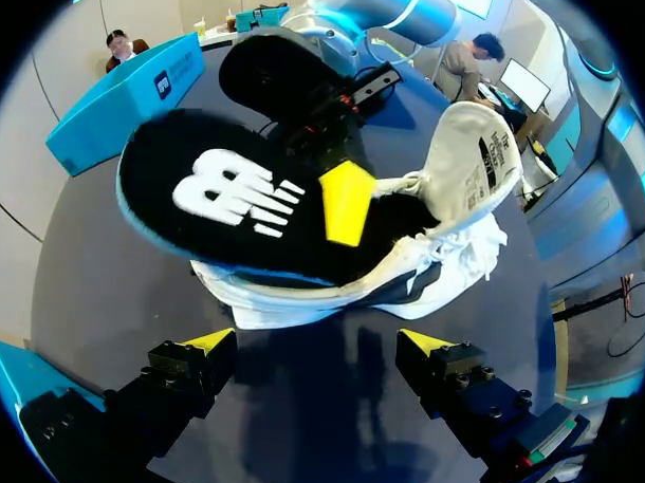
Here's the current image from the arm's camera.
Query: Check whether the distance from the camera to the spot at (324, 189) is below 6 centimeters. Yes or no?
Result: no
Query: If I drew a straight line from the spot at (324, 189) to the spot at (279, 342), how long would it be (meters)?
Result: Approximately 0.137 meters.
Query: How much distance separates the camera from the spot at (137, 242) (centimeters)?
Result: About 20.4 centimeters from the camera.
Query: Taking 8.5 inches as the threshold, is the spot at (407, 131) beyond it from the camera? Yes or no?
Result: yes
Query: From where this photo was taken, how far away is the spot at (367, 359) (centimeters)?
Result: Roughly 17.6 centimeters.
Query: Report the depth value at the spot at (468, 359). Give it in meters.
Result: Somewhere near 0.062 meters.
